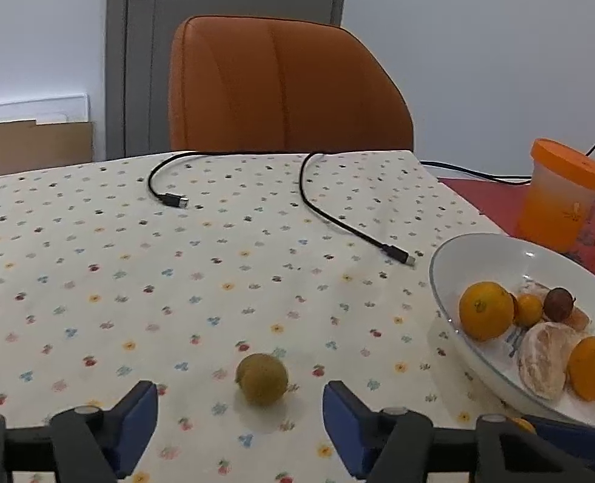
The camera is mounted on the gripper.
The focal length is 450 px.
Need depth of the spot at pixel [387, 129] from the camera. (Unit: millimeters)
754 mm
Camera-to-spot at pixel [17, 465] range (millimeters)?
74 mm
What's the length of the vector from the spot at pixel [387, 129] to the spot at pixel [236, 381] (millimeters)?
627 mm
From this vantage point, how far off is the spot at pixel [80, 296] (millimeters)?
262 mm
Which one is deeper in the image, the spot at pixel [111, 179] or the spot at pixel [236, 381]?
the spot at pixel [111, 179]
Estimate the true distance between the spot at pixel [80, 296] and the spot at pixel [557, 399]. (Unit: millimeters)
316 mm
